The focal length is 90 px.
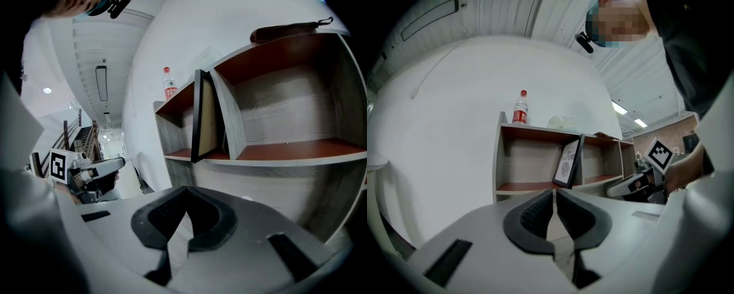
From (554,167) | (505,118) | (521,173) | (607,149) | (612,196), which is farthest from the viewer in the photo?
(607,149)

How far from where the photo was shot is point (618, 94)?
1.671 metres

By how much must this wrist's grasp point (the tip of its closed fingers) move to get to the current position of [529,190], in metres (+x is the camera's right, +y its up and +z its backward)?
(-0.080, -0.086, -0.139)

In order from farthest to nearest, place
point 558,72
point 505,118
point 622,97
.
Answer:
1. point 622,97
2. point 558,72
3. point 505,118

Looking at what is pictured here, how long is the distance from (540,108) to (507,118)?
0.193 m

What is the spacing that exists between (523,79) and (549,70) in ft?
0.930

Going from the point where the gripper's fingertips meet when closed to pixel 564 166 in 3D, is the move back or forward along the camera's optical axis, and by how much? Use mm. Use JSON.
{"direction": "forward", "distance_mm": 236}

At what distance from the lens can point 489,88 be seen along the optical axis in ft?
1.286

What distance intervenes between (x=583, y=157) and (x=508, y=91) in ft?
1.771

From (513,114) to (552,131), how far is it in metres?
0.186

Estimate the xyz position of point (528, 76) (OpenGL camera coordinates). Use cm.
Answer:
(-16.7, 50.1, -50.5)

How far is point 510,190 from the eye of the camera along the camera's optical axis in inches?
9.60

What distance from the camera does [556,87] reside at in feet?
1.853

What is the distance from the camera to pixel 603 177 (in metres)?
0.423

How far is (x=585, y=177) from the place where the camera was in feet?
1.556

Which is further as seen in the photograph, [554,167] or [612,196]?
[554,167]

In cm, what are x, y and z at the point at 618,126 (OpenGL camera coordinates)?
(67.6, 20.3, -74.5)

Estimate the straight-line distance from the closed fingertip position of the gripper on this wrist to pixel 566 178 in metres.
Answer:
0.195

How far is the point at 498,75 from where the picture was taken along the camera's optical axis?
0.430 metres

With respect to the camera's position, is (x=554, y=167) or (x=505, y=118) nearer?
(x=505, y=118)

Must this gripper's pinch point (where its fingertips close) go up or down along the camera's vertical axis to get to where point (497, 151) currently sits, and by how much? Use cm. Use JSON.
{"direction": "up", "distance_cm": 4.1}

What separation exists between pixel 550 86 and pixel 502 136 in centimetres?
49.3

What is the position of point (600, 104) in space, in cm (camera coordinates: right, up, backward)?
(45.9, 39.5, -71.0)

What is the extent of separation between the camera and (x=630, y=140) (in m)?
0.564

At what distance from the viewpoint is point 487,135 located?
1.136 feet

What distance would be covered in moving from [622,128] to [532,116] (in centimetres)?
427.8

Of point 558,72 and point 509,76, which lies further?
point 558,72
